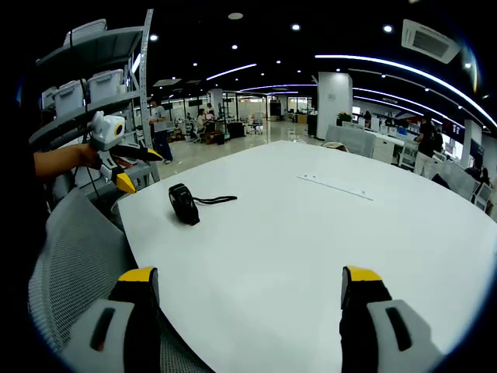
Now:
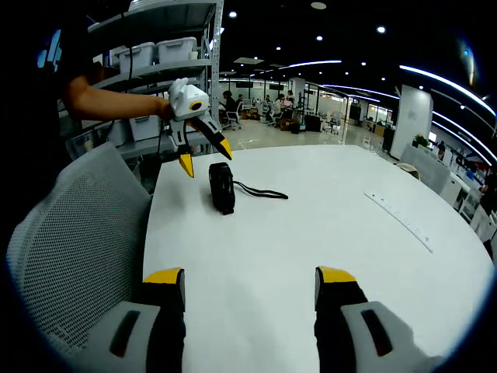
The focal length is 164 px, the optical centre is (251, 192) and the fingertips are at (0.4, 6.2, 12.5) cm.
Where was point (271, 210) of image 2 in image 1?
[227, 210]
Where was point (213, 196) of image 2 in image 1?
[178, 214]
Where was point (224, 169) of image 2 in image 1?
[183, 188]
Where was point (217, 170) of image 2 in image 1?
[176, 191]
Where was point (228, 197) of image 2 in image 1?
[192, 210]
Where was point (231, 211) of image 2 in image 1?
[198, 220]
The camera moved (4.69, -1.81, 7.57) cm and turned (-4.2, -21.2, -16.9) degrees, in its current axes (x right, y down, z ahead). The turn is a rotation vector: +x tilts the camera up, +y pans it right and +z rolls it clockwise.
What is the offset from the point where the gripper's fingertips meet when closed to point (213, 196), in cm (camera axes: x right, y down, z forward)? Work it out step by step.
In image 1: (178, 214)
Lens distortion: too large to triangulate
Depth ≈ 34.6 cm
Right of the camera ≈ -8.1 cm
Down from the camera ≈ 1.0 cm
From the fingertips = (right, down, depth) − fingertips = (-8.1, 1.0, 34.6) − (0.4, 6.2, 12.5) = (-8.5, -5.2, 22.1) cm
Is that point where the fingertips would close? no
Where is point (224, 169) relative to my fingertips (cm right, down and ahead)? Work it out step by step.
In image 1: (183, 188)
Lens distortion: too large to triangulate
Depth ≈ 33.6 cm
Right of the camera ≈ -5.6 cm
Down from the camera ≈ -4.9 cm
From the fingertips = (right, down, depth) − fingertips = (-5.6, -4.9, 33.6) − (0.4, 6.2, 12.5) = (-6.0, -11.1, 21.1) cm
Is that point where the fingertips would close? no
